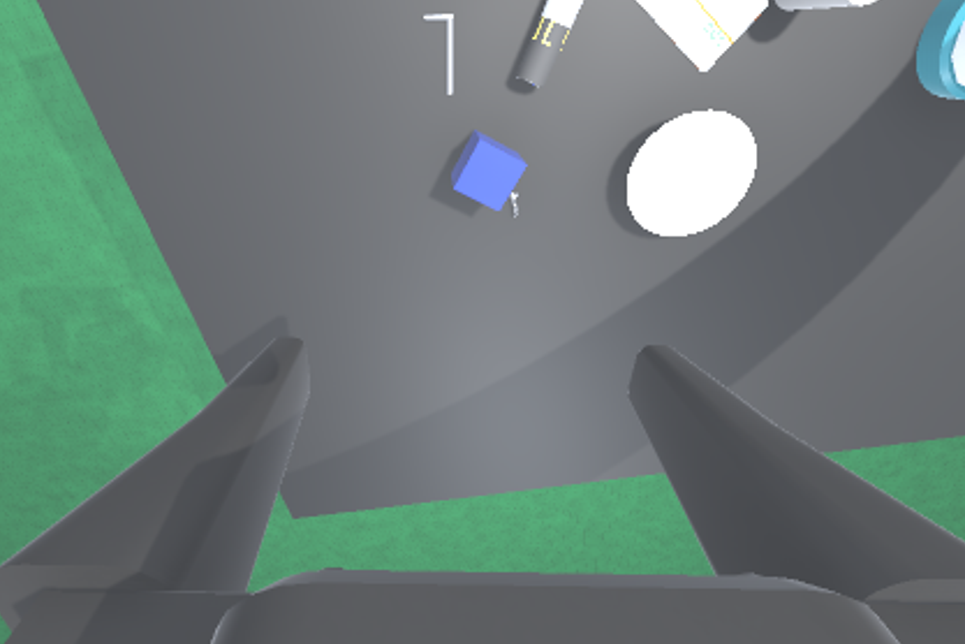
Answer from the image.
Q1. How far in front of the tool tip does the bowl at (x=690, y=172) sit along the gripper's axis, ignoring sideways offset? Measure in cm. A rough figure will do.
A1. 29 cm

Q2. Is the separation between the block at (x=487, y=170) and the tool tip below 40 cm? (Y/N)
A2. Y

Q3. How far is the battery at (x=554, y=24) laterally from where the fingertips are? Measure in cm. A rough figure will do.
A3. 7 cm to the right

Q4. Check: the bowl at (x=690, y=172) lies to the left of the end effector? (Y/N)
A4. N

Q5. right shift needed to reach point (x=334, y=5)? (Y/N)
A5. N

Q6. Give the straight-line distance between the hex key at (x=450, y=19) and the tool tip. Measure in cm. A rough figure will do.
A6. 29 cm

